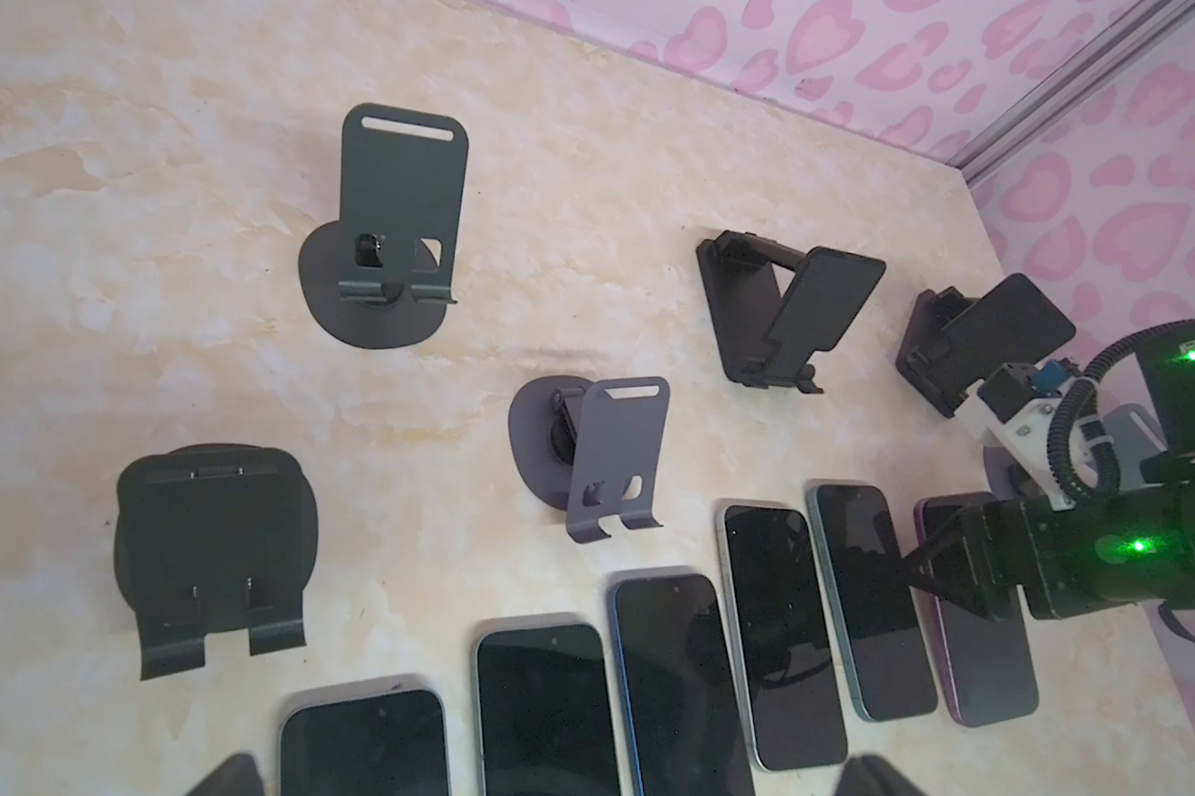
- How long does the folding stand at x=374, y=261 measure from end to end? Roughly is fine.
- approx. 5 inches
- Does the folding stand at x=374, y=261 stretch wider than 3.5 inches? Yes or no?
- no
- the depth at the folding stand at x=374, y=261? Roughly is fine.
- approx. 12 inches
